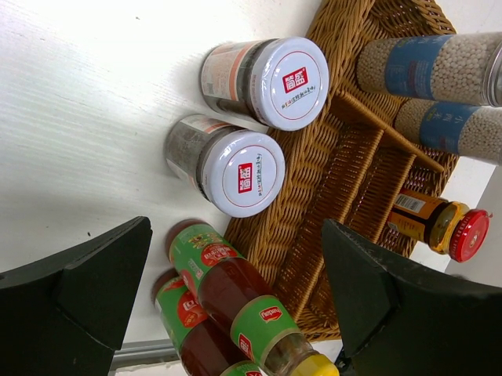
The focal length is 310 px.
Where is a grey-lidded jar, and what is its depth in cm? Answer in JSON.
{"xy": [272, 81], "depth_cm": 19.5}
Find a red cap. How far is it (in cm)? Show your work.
Pixel: (467, 238)
Edges: (456, 261), (482, 209)
Apparent size = √((482 − 456)² + (261 − 209)²) = 58 px
Real size ≈ 6.3 cm
Distance = focal length × real size / apparent size = 310 × 6.3 / 58 = 33.7 cm
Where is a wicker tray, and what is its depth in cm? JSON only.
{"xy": [351, 164], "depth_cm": 34.9}
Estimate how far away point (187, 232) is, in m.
0.29
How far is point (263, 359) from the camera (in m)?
0.18
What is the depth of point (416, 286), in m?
0.07
